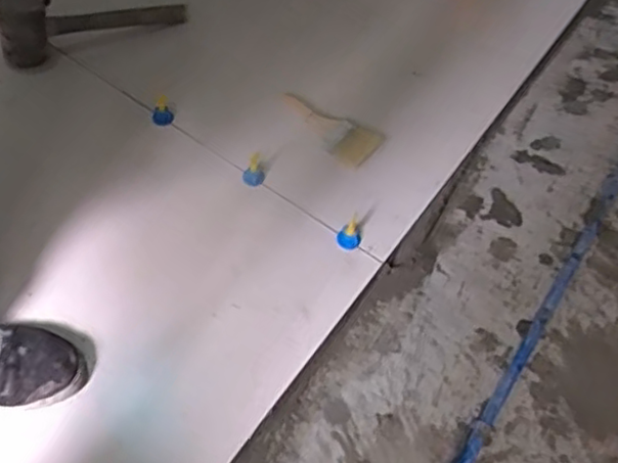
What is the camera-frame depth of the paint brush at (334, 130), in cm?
109.7
